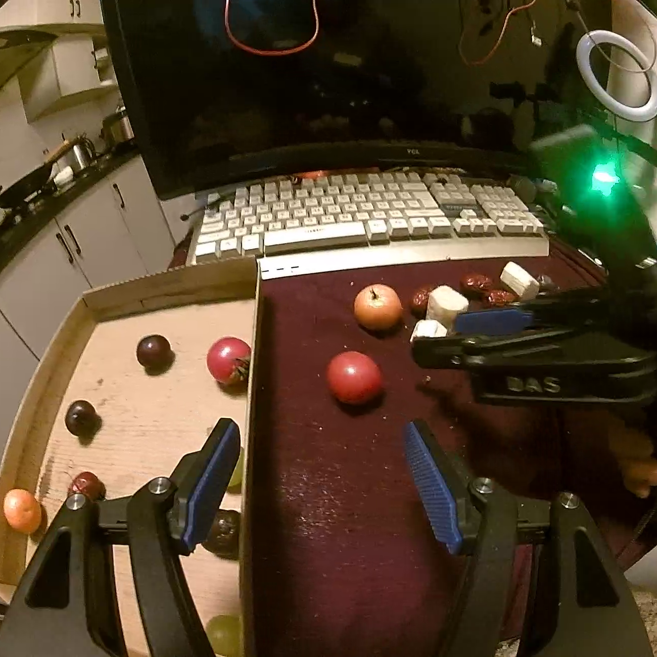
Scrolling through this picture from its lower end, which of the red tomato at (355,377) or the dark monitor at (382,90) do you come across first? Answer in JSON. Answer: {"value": "the red tomato"}
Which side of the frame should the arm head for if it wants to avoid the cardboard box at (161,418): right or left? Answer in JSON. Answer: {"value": "right"}
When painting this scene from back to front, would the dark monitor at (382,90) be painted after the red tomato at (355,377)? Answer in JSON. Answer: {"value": "no"}
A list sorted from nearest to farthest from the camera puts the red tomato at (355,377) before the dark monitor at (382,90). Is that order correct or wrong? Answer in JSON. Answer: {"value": "correct"}
